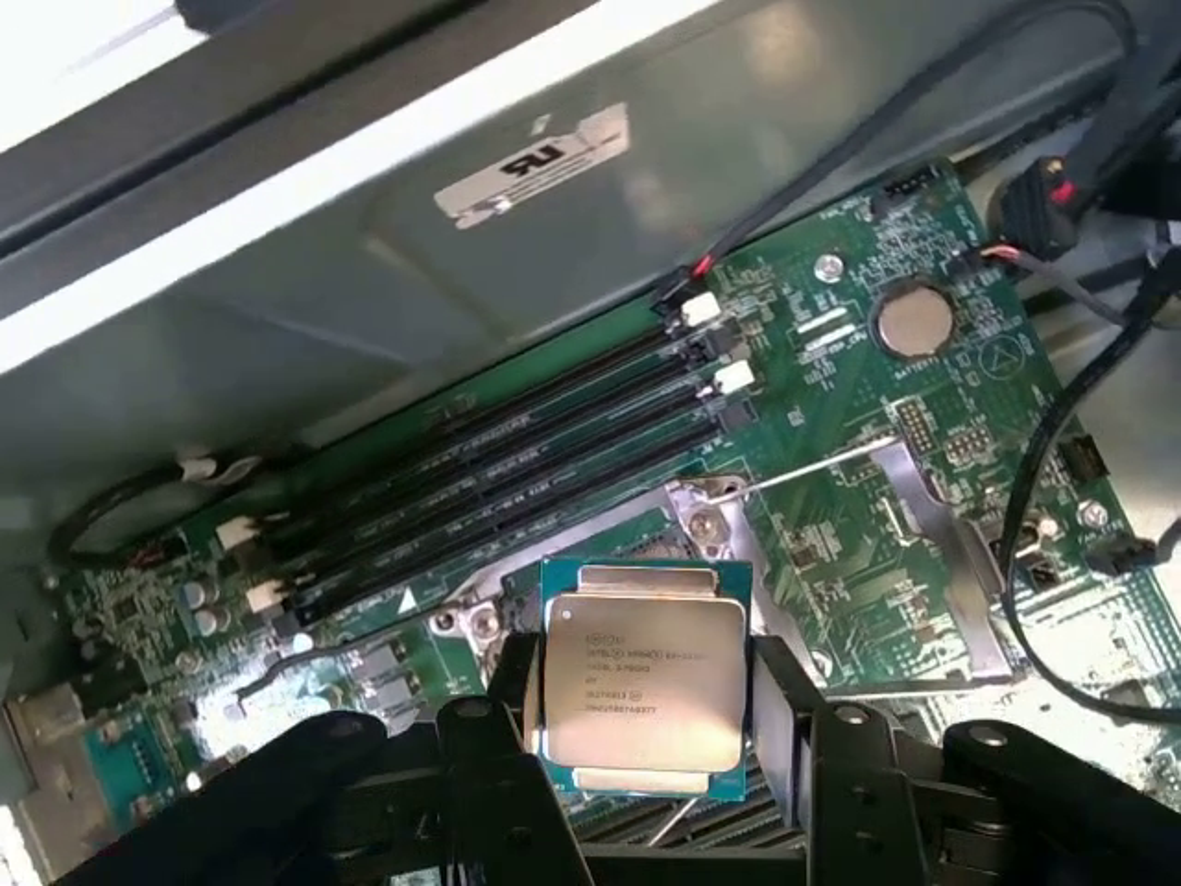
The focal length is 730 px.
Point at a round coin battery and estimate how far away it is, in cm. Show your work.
Position in the image: (914, 320)
Opposite edges: (871, 318), (956, 318)
Size in the image = 956 - 871 = 85 px
Physical size ≈ 2.4 cm
Depth = focal length × physical size / size in the image = 730 × 2.4 / 85 = 20.6 cm
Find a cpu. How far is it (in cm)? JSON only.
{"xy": [639, 667], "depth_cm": 14.0}
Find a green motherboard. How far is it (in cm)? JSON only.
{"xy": [868, 407], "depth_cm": 21.2}
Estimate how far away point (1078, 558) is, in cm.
20.6
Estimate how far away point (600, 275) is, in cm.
18.7
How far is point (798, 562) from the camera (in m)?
0.213
